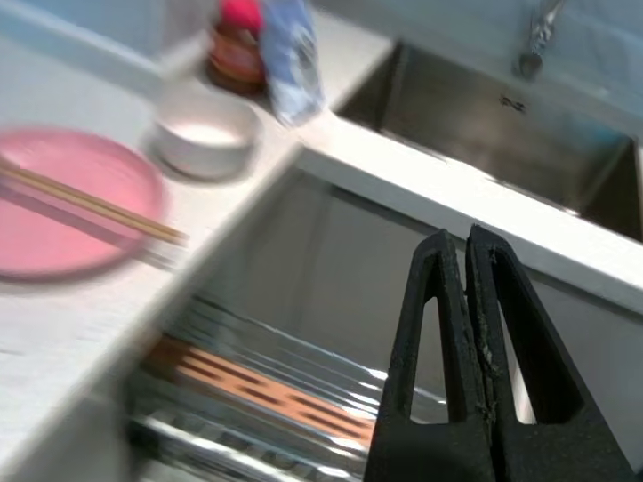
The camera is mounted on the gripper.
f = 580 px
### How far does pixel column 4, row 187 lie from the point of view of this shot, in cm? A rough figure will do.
That's 61 cm.

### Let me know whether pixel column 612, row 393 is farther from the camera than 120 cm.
nope

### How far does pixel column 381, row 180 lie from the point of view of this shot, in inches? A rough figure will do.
The camera is 30 in from pixel column 381, row 180.

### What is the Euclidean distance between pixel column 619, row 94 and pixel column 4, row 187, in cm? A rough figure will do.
105 cm

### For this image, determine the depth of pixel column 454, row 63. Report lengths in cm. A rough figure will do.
Roughly 108 cm.

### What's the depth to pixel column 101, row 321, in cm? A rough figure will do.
About 52 cm.

